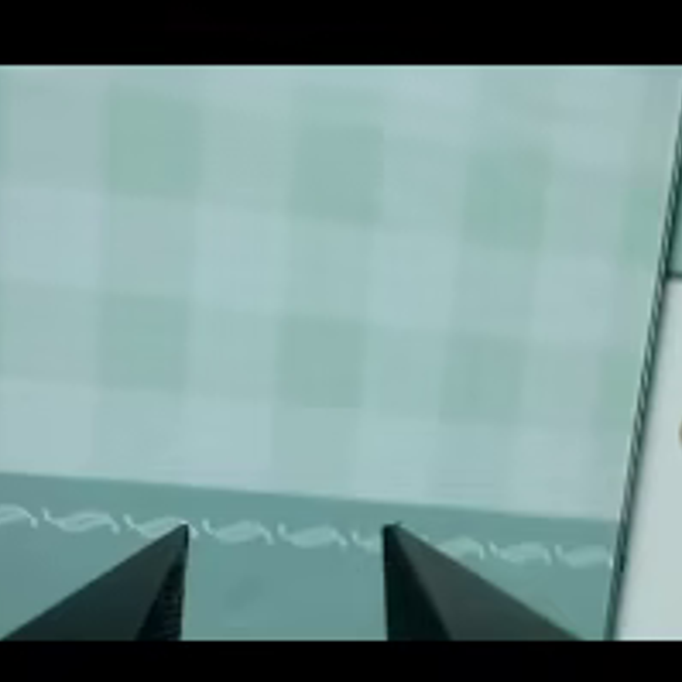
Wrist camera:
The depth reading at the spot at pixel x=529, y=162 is 39 cm.
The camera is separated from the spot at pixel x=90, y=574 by 34 cm.
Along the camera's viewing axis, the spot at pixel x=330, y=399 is 37 cm out.
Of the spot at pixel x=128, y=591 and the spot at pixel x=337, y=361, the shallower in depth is the spot at pixel x=128, y=591.
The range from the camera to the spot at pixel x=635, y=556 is 42 cm.
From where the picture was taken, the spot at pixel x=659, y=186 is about 41 cm away.
